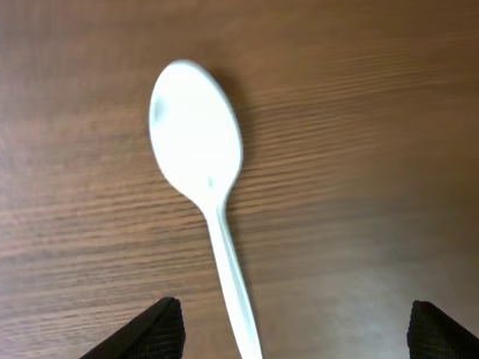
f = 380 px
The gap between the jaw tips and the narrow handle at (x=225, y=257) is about 3.9 inches.
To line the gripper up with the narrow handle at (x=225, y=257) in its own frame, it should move 1.4 inches left and 1.7 inches down.
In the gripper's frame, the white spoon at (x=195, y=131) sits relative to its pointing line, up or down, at 0.8 inches up.
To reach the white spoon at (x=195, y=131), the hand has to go left.
